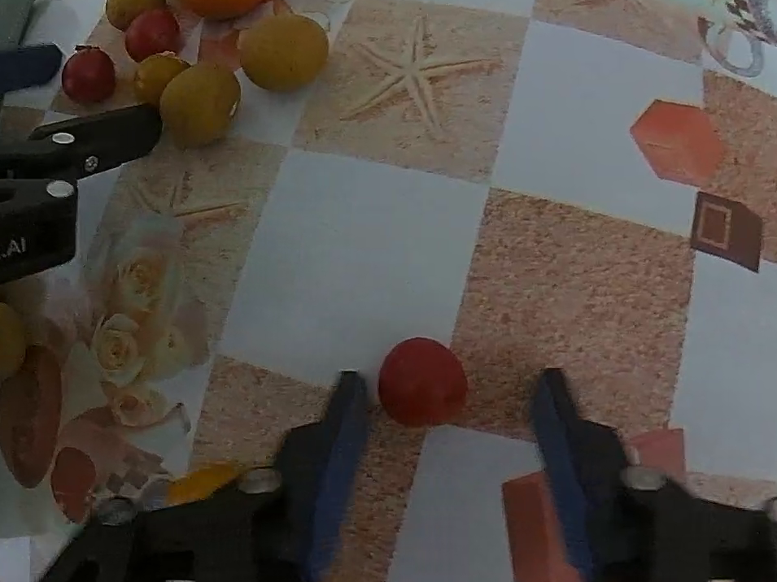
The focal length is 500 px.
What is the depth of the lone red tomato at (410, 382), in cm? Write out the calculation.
Real size ~ 2.1 cm
Edge pixels: (377, 382), (468, 382)
Apparent size = 468 - 377 = 91 px
Depth = focal length * real size / apparent size = 500 * 2.1 / 91 = 11.5 cm
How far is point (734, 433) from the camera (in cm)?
11.9
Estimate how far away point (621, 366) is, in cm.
12.6
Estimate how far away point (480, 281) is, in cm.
13.3
